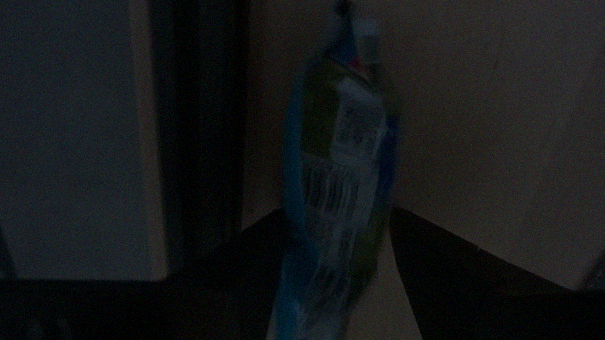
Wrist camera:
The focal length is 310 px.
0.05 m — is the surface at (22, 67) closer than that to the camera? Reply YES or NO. NO
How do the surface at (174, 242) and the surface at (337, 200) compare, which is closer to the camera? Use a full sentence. Comparing how far the surface at (174, 242) and the surface at (337, 200) are from the camera, the nearer is the surface at (337, 200).
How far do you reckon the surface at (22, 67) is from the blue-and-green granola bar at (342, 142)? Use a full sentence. Measured in 3D, the distance from the surface at (22, 67) to the blue-and-green granola bar at (342, 142) is 0.120 m.
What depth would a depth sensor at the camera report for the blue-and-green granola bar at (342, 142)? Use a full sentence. By my estimate, the blue-and-green granola bar at (342, 142) is 0.086 m from the camera.
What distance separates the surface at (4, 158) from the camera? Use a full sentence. In this image, the depth of the surface at (4, 158) is roughly 0.125 m.
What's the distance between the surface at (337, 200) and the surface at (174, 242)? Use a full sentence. The Euclidean distance from the surface at (337, 200) to the surface at (174, 242) measures 0.067 m.
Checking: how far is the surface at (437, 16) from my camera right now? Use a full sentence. By my estimate, the surface at (437, 16) is 0.090 m from the camera.
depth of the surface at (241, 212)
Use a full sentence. The surface at (241, 212) is at a depth of 0.113 m.
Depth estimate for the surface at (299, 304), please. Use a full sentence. The surface at (299, 304) has a depth from the camera of 0.101 m.
